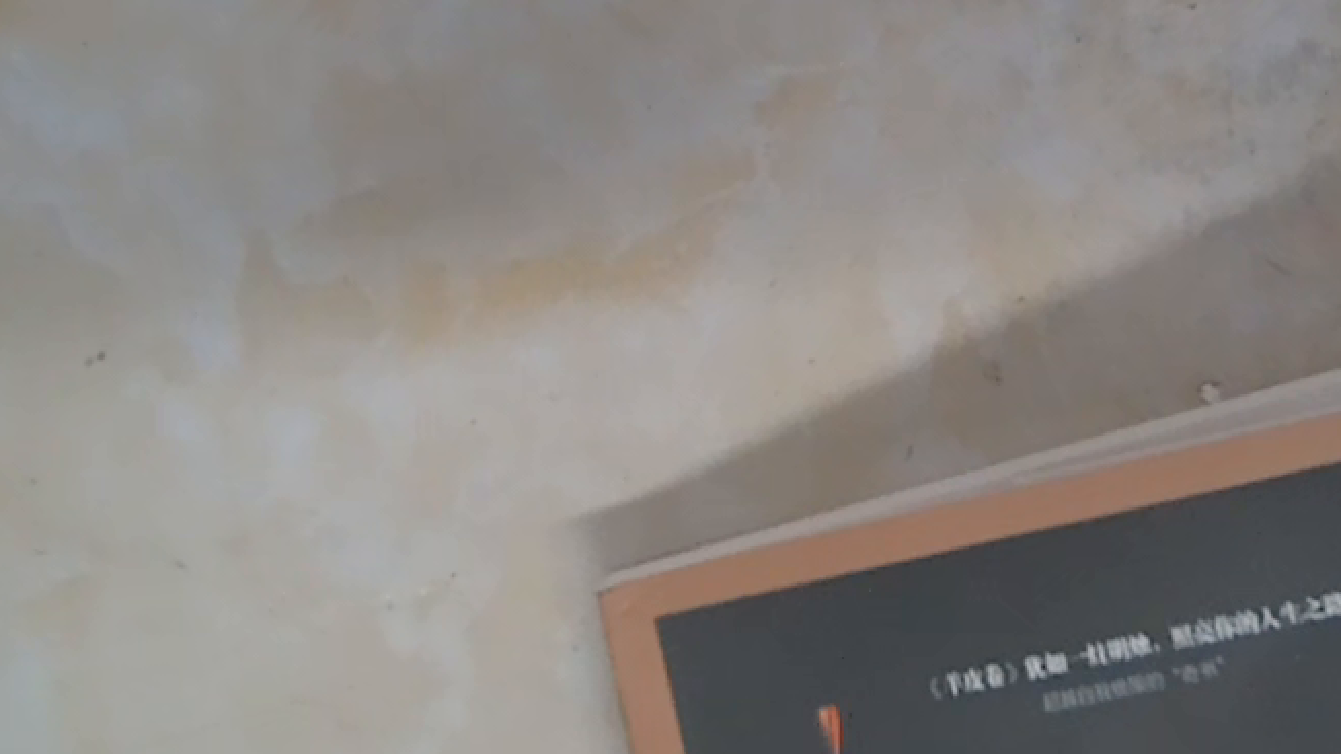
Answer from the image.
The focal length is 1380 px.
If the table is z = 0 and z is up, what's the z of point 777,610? approx. 29 mm
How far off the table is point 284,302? approx. 0 mm
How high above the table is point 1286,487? approx. 46 mm
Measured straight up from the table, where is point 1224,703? approx. 42 mm
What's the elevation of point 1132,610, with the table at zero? approx. 40 mm
